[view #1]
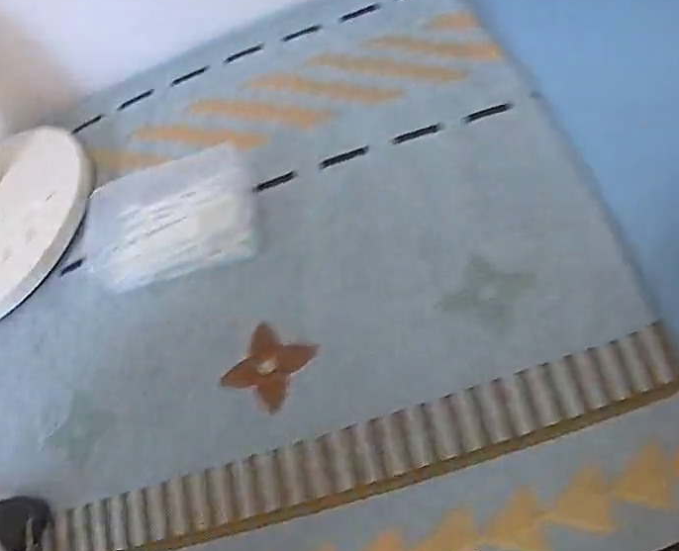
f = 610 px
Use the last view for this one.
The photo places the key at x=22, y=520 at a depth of twenty-four centimetres.
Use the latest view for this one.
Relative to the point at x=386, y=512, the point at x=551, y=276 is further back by four centimetres.
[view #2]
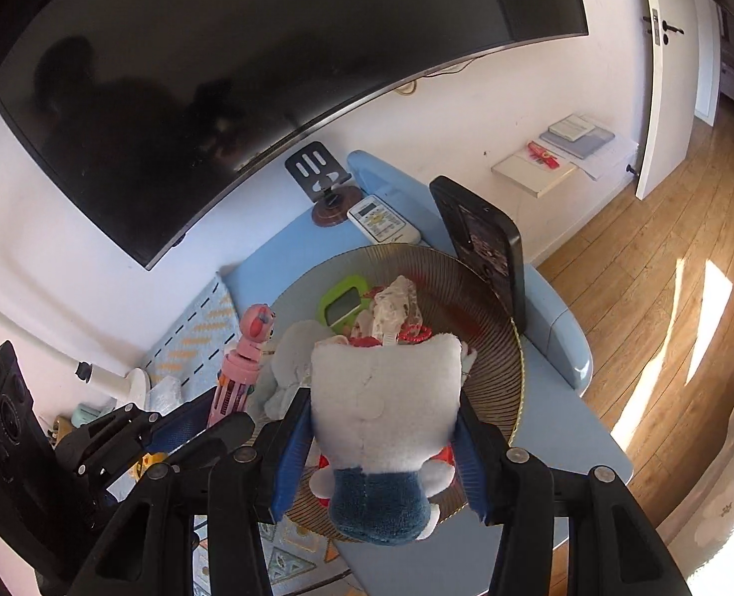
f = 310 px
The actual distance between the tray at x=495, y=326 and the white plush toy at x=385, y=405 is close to seventeen centimetres.
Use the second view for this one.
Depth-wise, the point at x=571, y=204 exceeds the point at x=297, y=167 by fifty centimetres.
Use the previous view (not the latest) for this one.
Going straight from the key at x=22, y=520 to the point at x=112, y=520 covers five centimetres.
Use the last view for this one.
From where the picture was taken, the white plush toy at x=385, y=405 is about ten centimetres away.
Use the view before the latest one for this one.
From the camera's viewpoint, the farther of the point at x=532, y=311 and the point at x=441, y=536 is the point at x=532, y=311.
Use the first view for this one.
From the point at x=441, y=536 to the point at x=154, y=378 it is fifteen centimetres.
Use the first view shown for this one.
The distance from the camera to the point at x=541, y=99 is thirty-one centimetres.
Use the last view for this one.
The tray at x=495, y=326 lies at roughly twenty-four centimetres from the camera.
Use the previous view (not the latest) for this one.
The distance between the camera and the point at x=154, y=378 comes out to twenty-seven centimetres.
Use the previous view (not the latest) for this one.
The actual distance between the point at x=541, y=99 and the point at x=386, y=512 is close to twenty-three centimetres.
